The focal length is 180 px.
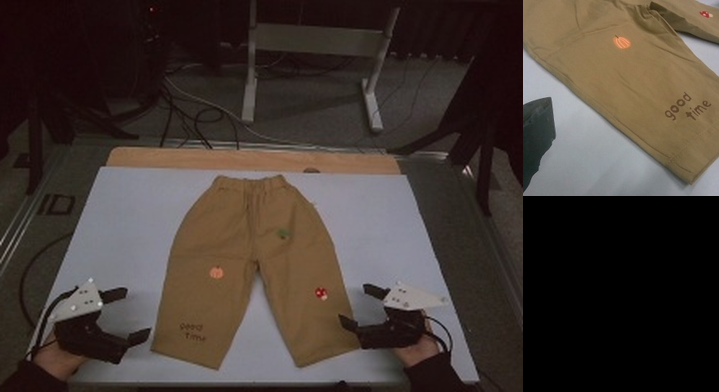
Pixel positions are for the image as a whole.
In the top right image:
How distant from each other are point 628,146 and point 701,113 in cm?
8.8

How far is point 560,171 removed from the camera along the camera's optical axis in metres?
0.14

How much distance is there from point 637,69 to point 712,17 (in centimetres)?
24.1

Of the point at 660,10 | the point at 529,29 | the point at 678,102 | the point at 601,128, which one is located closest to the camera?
the point at 601,128

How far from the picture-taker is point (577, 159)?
14.1cm

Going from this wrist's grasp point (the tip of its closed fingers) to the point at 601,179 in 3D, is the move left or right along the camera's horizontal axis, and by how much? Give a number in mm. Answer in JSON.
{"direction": "left", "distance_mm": 27}

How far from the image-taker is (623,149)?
0.15m

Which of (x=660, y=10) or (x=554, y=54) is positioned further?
(x=660, y=10)

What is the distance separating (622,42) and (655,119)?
128 mm

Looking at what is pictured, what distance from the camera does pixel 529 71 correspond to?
0.20m

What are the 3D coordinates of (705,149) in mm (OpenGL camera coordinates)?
(77, -47, -158)

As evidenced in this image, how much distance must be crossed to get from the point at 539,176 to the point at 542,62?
0.13m

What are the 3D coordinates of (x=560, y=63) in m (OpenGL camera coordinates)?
(-0.070, 0.040, -0.206)

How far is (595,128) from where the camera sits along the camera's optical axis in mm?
161

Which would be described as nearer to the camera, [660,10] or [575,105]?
[575,105]

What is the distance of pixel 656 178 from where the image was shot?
139 mm

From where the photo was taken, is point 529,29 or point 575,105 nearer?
point 575,105

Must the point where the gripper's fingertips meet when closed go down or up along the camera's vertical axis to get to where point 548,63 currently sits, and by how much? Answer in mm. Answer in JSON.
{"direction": "up", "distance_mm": 47}

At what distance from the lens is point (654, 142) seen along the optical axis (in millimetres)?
157

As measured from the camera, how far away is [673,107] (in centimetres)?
18.5

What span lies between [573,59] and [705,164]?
0.18 meters

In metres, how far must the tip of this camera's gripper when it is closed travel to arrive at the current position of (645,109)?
0.07

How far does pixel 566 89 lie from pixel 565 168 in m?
0.08

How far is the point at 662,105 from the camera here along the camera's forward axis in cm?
18.5

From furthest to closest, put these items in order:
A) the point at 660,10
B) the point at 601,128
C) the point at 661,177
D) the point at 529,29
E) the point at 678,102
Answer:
1. the point at 660,10
2. the point at 529,29
3. the point at 678,102
4. the point at 601,128
5. the point at 661,177

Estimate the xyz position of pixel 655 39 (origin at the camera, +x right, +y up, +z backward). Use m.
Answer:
(0.052, 0.088, -0.264)

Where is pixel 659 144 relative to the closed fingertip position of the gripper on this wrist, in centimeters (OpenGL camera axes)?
(2.2, -3.3, -4.4)
